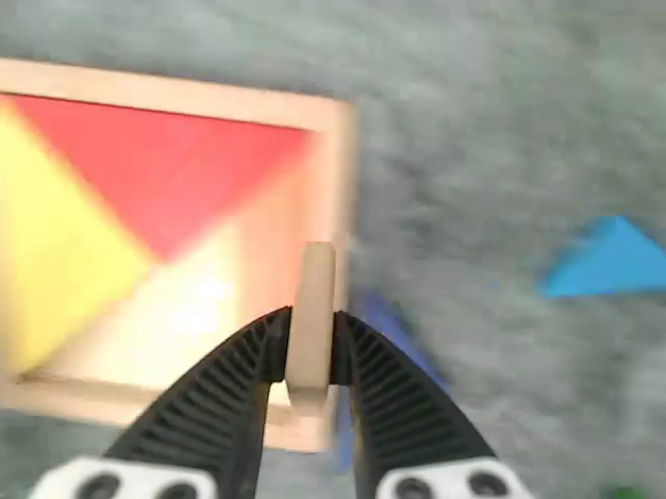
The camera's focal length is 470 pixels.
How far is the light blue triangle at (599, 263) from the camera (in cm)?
15.7
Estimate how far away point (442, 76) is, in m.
0.15
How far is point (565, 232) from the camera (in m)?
0.16
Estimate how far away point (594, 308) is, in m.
0.16
